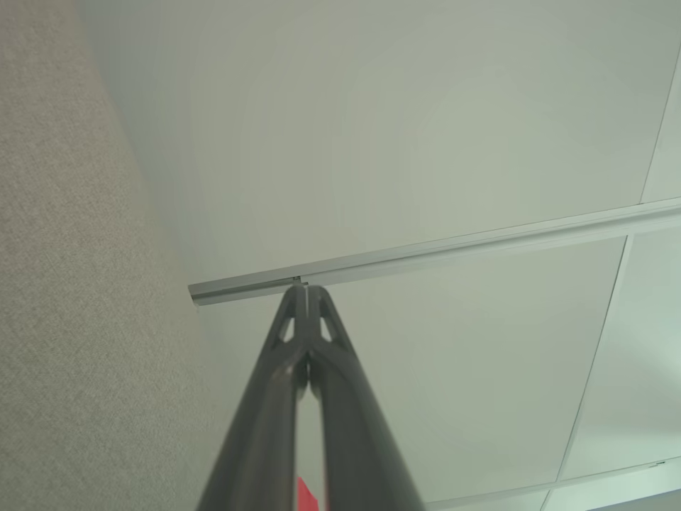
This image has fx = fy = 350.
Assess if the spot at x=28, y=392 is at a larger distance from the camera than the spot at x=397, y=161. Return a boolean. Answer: false
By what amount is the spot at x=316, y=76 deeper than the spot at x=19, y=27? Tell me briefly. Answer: Around 30.3 cm deeper.
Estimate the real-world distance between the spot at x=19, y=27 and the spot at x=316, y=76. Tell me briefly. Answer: Close to 36.1 cm.
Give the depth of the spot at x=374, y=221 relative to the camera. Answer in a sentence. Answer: The camera is 58.5 cm from the spot at x=374, y=221.
